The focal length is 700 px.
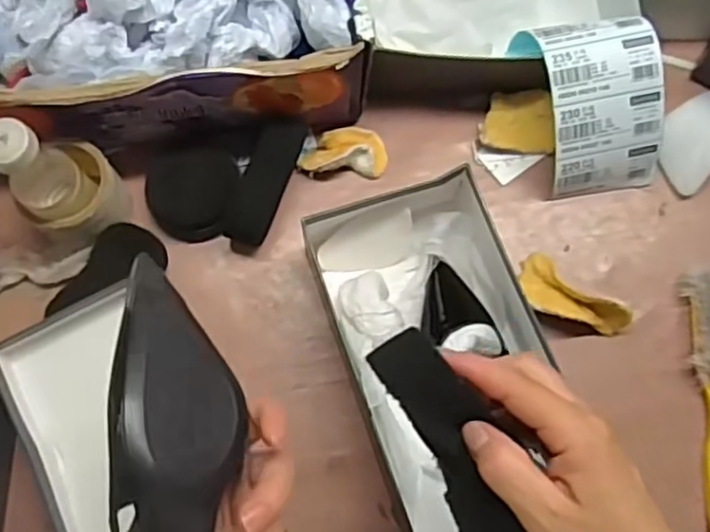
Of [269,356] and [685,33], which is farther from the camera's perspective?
[685,33]

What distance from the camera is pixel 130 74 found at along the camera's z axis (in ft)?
1.876

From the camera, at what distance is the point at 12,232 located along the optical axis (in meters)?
0.669

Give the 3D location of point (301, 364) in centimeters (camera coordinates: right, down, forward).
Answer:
(-5.1, 8.7, 63.8)

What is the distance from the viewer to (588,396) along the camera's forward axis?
2.290 feet

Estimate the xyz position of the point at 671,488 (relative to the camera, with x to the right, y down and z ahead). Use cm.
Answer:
(26.6, 18.7, 64.2)

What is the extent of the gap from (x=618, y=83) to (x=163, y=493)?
1.693 feet

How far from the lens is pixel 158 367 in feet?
1.135

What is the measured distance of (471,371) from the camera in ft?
1.174

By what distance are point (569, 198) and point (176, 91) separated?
39.0 cm

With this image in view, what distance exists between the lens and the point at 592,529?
331 mm

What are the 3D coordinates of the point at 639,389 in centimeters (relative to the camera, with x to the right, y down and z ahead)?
(25.5, 10.9, 67.4)

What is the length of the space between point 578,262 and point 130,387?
48.0 cm

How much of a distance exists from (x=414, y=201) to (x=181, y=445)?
1.216 feet

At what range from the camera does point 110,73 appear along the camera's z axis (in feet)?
1.905

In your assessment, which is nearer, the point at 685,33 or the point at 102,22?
the point at 102,22

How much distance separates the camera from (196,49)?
1.941ft

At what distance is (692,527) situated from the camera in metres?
0.628

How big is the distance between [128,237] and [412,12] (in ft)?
1.167

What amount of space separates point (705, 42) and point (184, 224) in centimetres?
54.4
